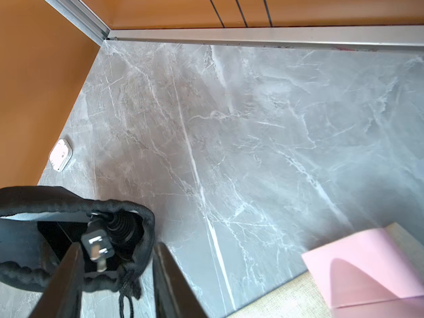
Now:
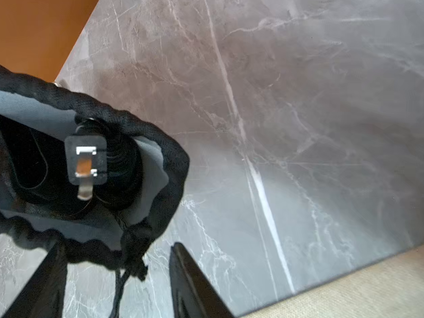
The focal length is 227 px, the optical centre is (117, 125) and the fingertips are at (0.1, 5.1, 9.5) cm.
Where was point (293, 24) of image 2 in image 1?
[231, 119]
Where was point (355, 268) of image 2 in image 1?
[265, 293]
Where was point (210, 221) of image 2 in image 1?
[185, 262]
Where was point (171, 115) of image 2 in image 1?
[155, 179]
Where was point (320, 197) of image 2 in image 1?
[248, 247]
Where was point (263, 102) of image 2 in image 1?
[215, 176]
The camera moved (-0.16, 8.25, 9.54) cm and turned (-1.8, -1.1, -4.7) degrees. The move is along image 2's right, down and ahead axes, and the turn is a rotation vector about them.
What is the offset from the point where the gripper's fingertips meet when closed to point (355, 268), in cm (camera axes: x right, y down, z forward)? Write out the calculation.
Match in image 1: (265, 293)
Lens distortion: small
Corrected for the turn = (265, 293) rotated by (1.8, 1.1, 4.7) degrees = (254, 296)
Parallax in x = 254 − 355 = -101 px
Pixels from centre = 254 − 117 = 137 px
Depth = (focal length × move right − pixels from centre × move ahead) / parallax = (227 × (-0.16) − 137 × 9.54) / (-101) = (-36.32 − 1306.98) / (-101) = -1343.3 / (-101) = 13.3 cm
Right of the camera ≈ 14.0 cm
Down from the camera ≈ 7.8 cm
From the fingertips = (right, down, depth) − fingertips = (14.0, 7.8, 13.3) − (0.1, 5.1, 9.5) = (13.9, 2.7, 3.8) cm
If I closed now, would that point be between the fingertips? no
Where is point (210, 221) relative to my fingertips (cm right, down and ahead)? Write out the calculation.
Match in image 1: (185, 262)
Lens distortion: small, but non-square pixels can throw off triangulation
Estimated depth ≈ 19.7 cm
Right of the camera ≈ 8.1 cm
Down from the camera ≈ 7.8 cm
From the fingertips = (right, down, depth) − fingertips = (8.1, 7.8, 19.7) − (0.1, 5.1, 9.5) = (8.0, 2.7, 10.2) cm
If I closed now, would that point be between the fingertips? no
